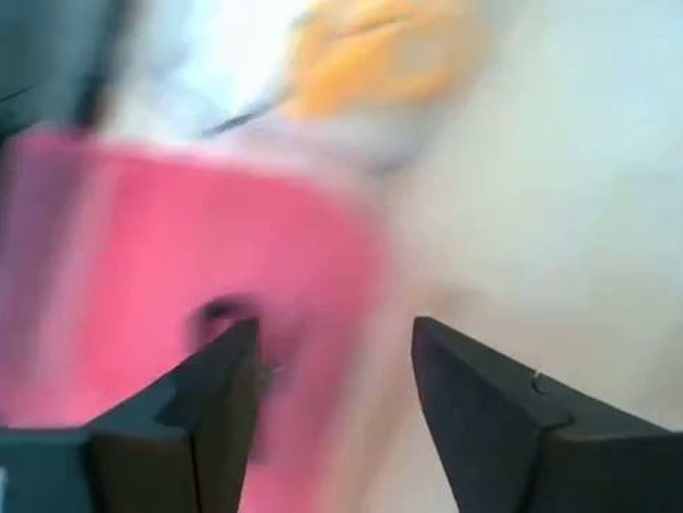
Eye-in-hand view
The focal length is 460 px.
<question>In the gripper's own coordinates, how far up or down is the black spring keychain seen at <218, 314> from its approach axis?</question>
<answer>It's 71 millimeters down in the gripper's frame.</answer>
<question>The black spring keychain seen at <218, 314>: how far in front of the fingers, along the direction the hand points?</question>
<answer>Estimated 156 millimeters.</answer>
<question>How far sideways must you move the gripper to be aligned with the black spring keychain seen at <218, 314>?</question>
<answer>My estimate is 59 millimeters to the left.</answer>
